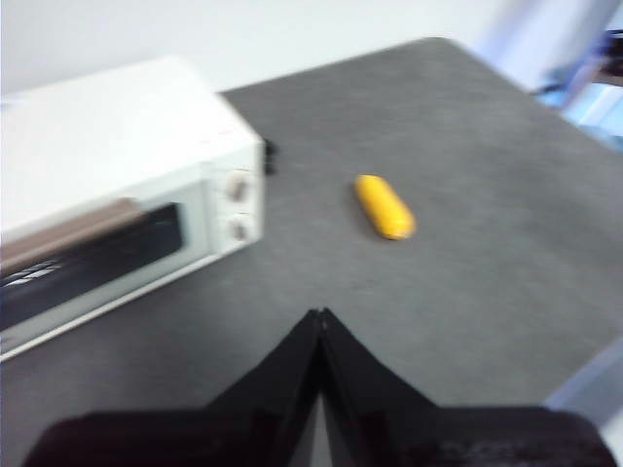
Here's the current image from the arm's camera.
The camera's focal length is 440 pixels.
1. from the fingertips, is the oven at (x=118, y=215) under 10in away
No
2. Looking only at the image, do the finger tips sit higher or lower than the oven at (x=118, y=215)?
Lower
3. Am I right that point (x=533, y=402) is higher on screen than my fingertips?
No
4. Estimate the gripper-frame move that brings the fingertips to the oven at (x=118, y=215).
7.4in left / 2.3in down / 11.3in forward
